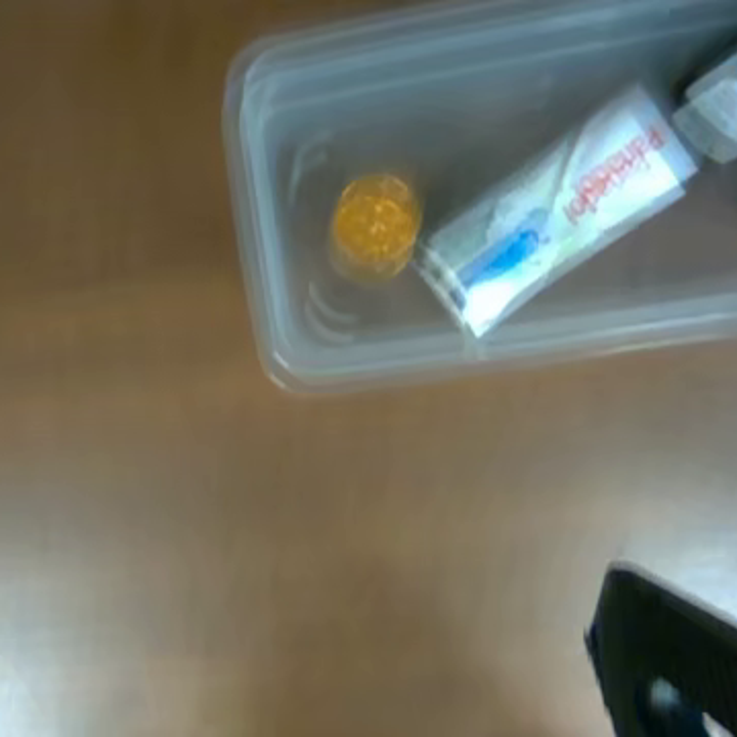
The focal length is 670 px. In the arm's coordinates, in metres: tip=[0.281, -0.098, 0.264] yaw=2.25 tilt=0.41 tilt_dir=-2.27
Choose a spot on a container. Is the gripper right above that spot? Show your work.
Container: at (473, 62)
Going straight down, the gripper lands at: (316, 403)
Offset right in the picture ~ 0.067 m
Offset up in the picture ~ 0.158 m
Picture right, in the arm's axes = (cos(yaw), sin(yaw)) = (cos(2.25), sin(2.25)) = (-0.628, 0.778)
Picture up, in the arm's axes = (-sin(yaw), cos(yaw)) = (-0.778, -0.628)
Move = offset right * picture right + offset up * picture up = 0.067 * (-0.628, 0.778) + 0.158 * (-0.778, -0.628) = (-0.165, -0.047) m
Goal = tip + move = (0.281, -0.098) + (-0.165, -0.047) = (0.116, -0.145) m
Length of the move = sqrt((-0.165)**2 + (-0.047)**2) = 0.172 m
Lined up (within 0.02 m)? 0.172 >= 0.02, so no
